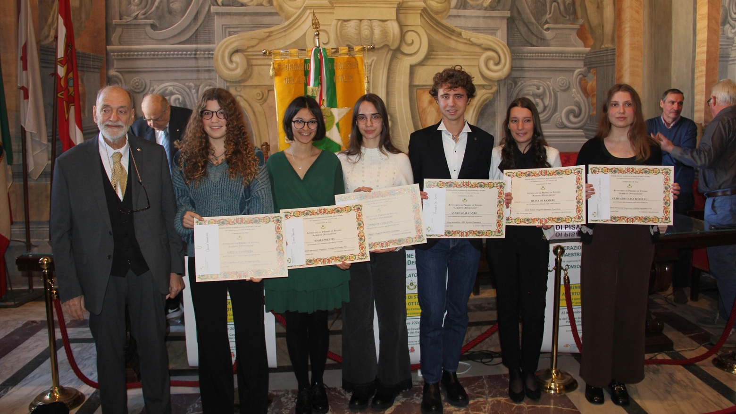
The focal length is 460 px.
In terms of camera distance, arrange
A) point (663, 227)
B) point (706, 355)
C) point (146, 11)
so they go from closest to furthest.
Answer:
point (663, 227)
point (706, 355)
point (146, 11)

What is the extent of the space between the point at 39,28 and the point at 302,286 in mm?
5110

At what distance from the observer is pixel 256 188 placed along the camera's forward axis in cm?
246

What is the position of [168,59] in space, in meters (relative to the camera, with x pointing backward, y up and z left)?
(-5.80, 1.84, 2.50)

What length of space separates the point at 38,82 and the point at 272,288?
4516mm

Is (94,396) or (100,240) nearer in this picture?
(100,240)

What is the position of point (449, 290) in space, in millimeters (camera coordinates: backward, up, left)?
(-2865, -513, -505)

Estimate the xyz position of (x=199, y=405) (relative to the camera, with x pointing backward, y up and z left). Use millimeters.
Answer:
(-3117, -1331, 1133)

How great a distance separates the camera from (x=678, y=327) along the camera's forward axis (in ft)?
13.8

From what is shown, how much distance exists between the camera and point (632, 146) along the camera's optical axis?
110 inches

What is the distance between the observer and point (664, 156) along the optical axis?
5.00 m

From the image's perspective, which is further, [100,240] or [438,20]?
[438,20]

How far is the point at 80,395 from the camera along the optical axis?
3201 mm

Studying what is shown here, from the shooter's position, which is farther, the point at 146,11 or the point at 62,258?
the point at 146,11

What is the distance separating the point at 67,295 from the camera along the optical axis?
2400mm

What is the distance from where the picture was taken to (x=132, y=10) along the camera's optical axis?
18.8ft

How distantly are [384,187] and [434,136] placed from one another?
17.7 inches

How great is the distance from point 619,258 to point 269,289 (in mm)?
2114

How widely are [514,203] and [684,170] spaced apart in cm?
320

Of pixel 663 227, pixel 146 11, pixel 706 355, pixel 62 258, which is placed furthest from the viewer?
pixel 146 11

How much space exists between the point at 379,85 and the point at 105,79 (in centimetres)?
341

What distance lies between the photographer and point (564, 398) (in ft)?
10.1

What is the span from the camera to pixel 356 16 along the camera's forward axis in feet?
19.0
